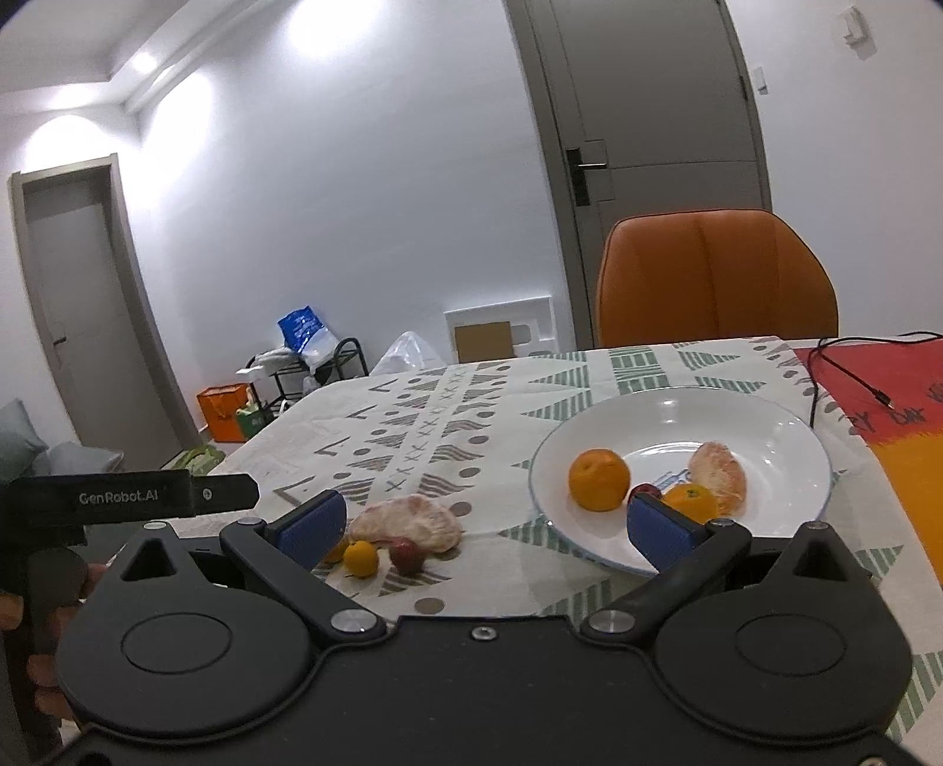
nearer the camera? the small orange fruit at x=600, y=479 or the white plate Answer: The small orange fruit is the nearer one.
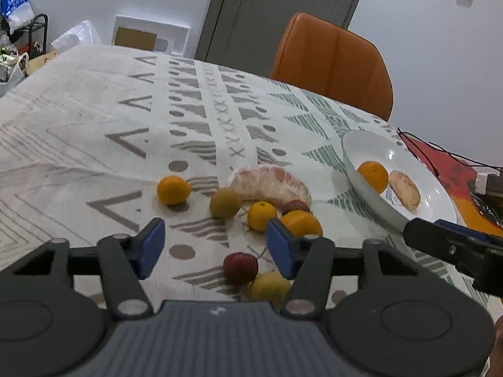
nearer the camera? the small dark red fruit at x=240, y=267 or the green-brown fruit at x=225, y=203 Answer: The small dark red fruit is the nearer one.
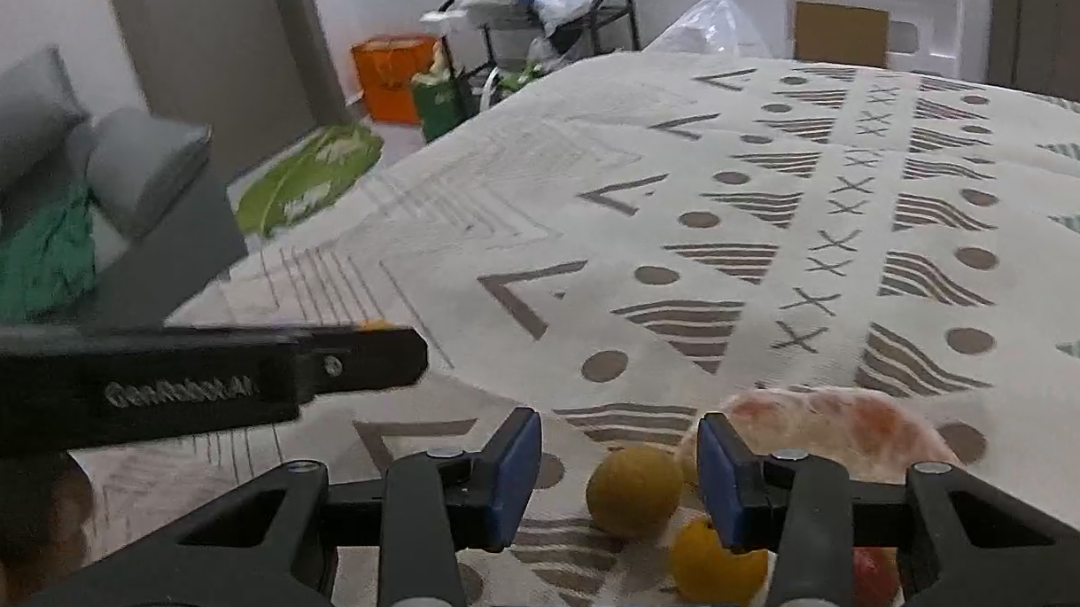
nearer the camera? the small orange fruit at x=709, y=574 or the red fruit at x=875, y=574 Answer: The red fruit is the nearer one.
